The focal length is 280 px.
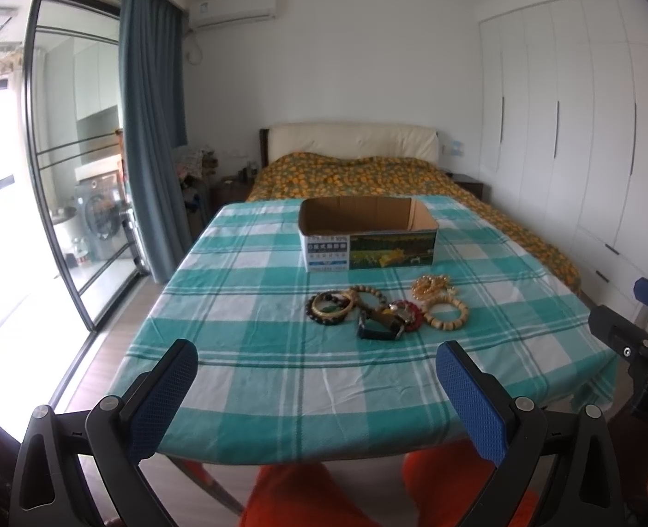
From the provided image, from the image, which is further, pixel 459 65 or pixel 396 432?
pixel 459 65

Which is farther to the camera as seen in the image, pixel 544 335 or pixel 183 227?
pixel 183 227

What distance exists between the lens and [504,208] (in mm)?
2479

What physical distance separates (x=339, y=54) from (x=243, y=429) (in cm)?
293.3

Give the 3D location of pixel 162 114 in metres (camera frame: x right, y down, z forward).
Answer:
(-1.174, -1.091, 1.631)

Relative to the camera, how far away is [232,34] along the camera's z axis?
6.562ft

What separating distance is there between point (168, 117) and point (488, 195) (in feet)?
11.078

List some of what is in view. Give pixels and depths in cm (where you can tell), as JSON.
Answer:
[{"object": "open cardboard box", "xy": [366, 233]}, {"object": "teal-and-white checked tablecloth", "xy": [249, 362], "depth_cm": 37.2}, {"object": "watch", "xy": [378, 332], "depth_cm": 39.8}, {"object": "gold chain", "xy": [431, 284]}, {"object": "glass sliding door", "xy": [73, 163]}, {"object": "bed", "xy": [364, 172], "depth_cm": 235.1}]

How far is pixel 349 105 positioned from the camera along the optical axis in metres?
2.465

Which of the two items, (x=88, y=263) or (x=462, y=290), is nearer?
(x=462, y=290)

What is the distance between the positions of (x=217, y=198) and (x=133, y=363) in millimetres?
2488

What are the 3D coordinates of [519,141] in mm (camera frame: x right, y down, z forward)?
(1855, -1141, 2052)

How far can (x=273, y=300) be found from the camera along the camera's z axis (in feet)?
1.647

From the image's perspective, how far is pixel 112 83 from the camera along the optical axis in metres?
1.673

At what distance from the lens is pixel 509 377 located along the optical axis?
0.317m

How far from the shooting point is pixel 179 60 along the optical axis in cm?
200.3

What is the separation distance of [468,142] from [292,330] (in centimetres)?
316.4

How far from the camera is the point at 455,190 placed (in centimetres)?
212.4
